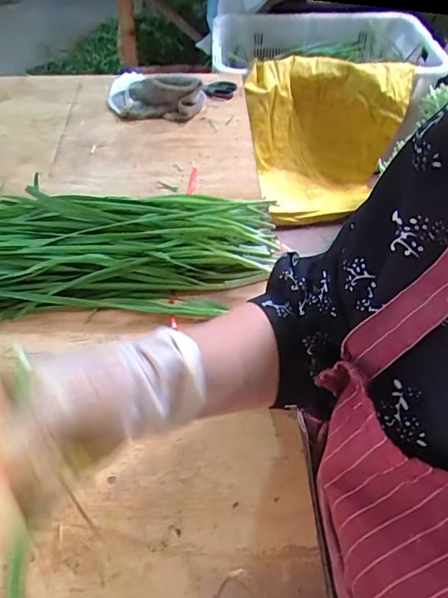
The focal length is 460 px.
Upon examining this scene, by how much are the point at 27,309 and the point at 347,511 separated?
389 millimetres

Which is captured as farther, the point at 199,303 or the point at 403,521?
the point at 199,303

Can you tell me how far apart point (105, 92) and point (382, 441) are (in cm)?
89.7

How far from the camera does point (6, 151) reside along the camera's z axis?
72.8 centimetres

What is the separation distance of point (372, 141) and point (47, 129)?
1.147 metres

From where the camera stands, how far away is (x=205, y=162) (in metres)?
0.725

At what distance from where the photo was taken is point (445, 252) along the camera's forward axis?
0.722 ft

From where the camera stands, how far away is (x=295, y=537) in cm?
36.0

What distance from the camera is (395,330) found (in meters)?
0.228

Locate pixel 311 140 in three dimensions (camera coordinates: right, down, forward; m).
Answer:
(0.289, -0.523, 1.518)

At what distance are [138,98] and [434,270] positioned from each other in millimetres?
769

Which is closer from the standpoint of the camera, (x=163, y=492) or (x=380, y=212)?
(x=380, y=212)

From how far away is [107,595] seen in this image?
13.12 inches

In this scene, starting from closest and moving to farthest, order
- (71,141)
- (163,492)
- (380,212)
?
1. (380,212)
2. (163,492)
3. (71,141)

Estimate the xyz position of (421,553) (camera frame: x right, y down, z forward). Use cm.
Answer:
(9.2, 11.8, 21.3)

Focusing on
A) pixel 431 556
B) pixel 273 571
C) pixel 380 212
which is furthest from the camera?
pixel 273 571

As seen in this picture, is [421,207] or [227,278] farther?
[227,278]

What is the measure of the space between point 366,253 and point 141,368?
14.5 cm

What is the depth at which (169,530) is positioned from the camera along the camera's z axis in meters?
0.361

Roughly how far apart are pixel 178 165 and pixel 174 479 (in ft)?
1.586

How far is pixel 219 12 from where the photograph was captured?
194.9 centimetres

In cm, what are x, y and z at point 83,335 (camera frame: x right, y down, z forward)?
(-14.9, 3.9, 48.7)

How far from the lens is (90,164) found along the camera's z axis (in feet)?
2.337
